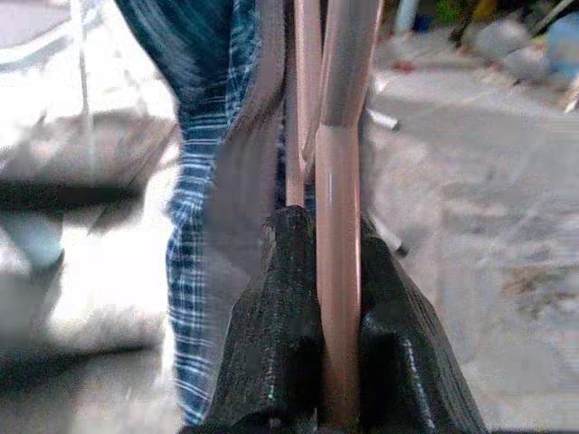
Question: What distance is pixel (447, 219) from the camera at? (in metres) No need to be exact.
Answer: 1.05

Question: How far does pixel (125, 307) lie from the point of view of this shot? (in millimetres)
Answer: 850

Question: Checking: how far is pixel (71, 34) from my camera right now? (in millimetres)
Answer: 870

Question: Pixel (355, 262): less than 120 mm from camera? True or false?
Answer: true

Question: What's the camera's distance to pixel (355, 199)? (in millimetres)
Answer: 62

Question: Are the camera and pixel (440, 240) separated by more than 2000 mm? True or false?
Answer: false

